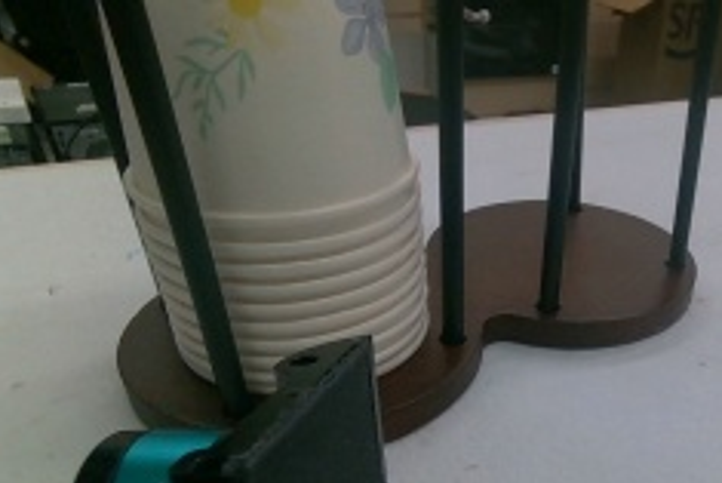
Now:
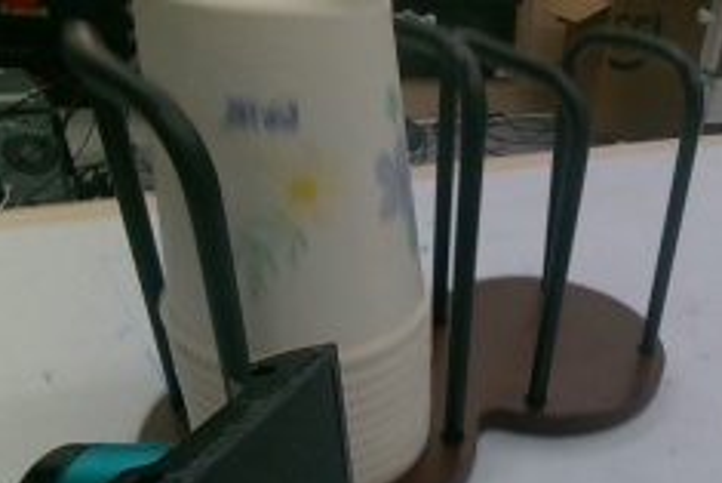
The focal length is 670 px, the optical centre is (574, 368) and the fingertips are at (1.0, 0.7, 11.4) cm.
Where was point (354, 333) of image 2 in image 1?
[324, 189]
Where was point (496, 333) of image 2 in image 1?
[509, 248]
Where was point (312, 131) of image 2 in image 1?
out of view
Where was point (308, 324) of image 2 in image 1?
[268, 172]
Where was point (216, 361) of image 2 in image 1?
[164, 217]
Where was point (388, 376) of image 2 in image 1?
[367, 245]
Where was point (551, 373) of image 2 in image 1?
[563, 278]
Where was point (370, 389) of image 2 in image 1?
[344, 256]
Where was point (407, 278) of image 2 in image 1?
[383, 134]
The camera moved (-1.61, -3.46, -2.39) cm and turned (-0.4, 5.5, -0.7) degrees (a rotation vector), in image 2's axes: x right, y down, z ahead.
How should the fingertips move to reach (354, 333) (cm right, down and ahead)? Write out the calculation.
In image 1: (324, 189)
Lens distortion: small
With the camera's turn undone = (324, 189) rotated by (0.4, -5.5, 0.7) degrees = (250, 173)
Parallax in y = 173 - 333 = -160 px
Pixels from centre = 173 - 368 = -195 px
Depth = (focal length * move down - pixels from centre * move ahead) / parallax = (670 * (-3.46) - (-195) * (-2.39)) / (-160) = (-2318.2 - 466.05) / (-160) = -2784.25 / (-160) = 17.4 cm
Right of the camera = (x - centre x) * depth / focal length = (354 - 574) * 17.4 / 670 = -5.7 cm
Down from the camera = (y - centre y) * depth / focal length = (333 - 368) * 17.4 / 670 = -0.9 cm
Offset = (right, down, depth) - fingertips = (-5.7, -0.9, 17.4) - (1.0, 0.7, 11.4) = (-6.7, -1.6, 6.0) cm
Would the fingertips close on that exact spot? no
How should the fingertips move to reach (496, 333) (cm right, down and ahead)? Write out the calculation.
In image 1: (509, 248)
Lens distortion: small
With the camera's turn undone = (509, 248) rotated by (0.4, -5.5, 0.7) degrees = (445, 240)
Parallax in y = 240 - 333 = -93 px
Pixels from centre = 240 - 368 = -128 px
Depth = (focal length * move down - pixels from centre * move ahead) / parallax = (670 * (-3.46) - (-128) * (-2.39)) / (-93) = (-2318.2 - 305.92) / (-93) = -2624.12 / (-93) = 28.2 cm
Right of the camera = (x - centre x) * depth / focal length = (496 - 574) * 28.2 / 670 = -3.3 cm
Down from the camera = (y - centre y) * depth / focal length = (333 - 368) * 28.2 / 670 = -1.5 cm
Offset = (right, down, depth) - fingertips = (-3.3, -1.5, 28.2) - (1.0, 0.7, 11.4) = (-4.3, -2.2, 16.8) cm
Would the fingertips close on that exact spot? no
